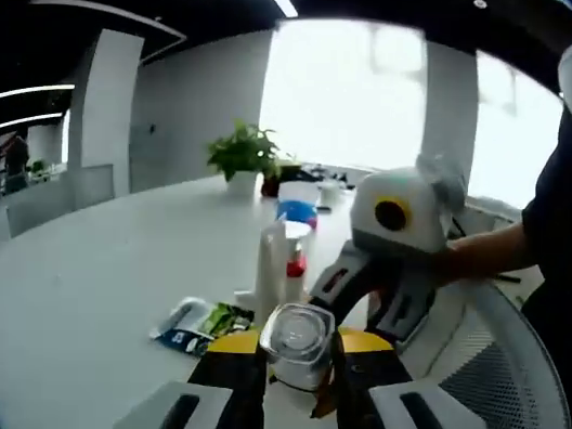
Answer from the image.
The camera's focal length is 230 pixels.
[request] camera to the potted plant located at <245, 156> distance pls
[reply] 0.981 m
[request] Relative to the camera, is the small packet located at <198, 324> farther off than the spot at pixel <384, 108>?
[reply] no
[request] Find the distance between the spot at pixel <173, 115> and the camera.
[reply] 2.514 m
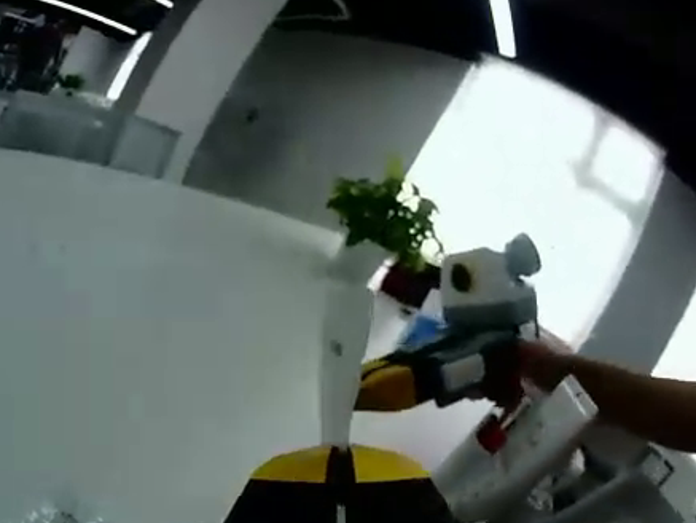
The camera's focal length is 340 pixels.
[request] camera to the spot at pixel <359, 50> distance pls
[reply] 2.576 m
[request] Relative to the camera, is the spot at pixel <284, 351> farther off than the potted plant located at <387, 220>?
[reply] no
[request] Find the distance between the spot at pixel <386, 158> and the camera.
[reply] 2.461 m
